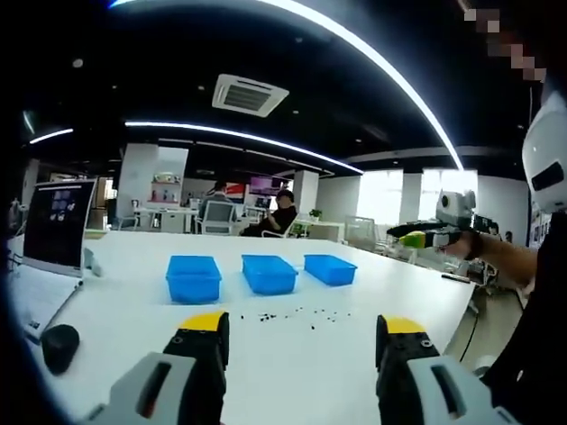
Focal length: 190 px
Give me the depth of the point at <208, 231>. 8.8 ft
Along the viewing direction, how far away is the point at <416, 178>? 12.6 ft
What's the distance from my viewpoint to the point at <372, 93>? 6.3 ft
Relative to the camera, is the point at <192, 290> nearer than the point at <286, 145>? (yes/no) yes
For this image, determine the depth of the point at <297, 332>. 0.9 ft
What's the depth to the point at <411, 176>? 13.0 ft
